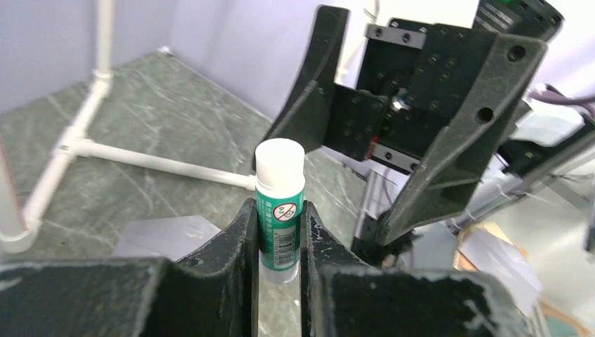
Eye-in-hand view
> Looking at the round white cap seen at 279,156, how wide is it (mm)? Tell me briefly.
Approximately 17 mm.
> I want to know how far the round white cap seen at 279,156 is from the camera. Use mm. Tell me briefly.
108 mm or so.
